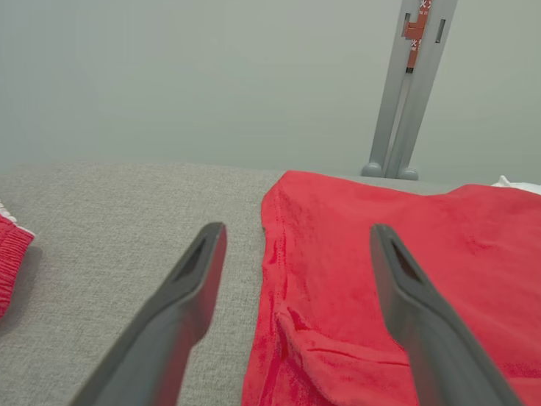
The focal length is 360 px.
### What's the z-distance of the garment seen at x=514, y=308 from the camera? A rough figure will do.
about 21cm

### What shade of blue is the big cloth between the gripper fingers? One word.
Red

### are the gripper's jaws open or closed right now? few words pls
Open, holding nothing

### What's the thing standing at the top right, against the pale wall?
It's a grey metal upright with a slot down the middle and a red-orange piece near the top.

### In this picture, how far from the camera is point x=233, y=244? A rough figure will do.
about 26cm

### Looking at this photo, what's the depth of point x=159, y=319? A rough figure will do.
about 7cm

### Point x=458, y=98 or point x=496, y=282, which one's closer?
point x=496, y=282

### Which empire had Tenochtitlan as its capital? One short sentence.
Tenochtitlan was the capital of the Aztec Empire.

